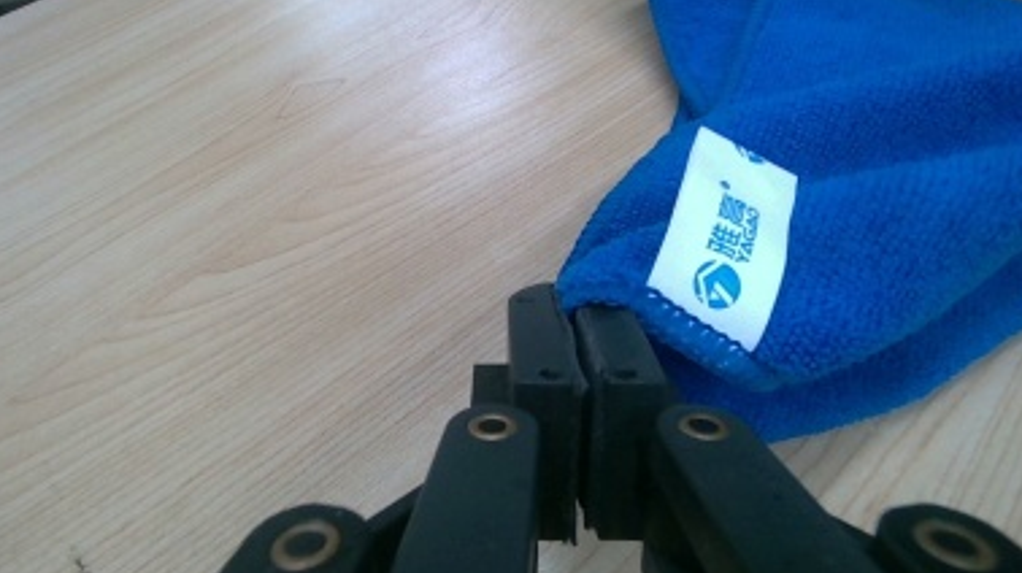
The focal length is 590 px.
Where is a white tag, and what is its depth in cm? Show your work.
Location: (720, 266)
Opposite edges: (671, 221), (784, 258)
Size in pixels = sqrt((784 - 671)**2 + (258 - 221)**2) = 119 px
True size ~ 2.4 cm
Depth = focal length * true size / size in pixels = 590 * 2.4 / 119 = 11.9 cm
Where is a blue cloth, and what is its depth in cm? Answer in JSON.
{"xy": [896, 282], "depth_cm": 11.3}
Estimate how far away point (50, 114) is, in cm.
24.4
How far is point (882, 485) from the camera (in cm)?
13.2
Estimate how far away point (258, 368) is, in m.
0.165
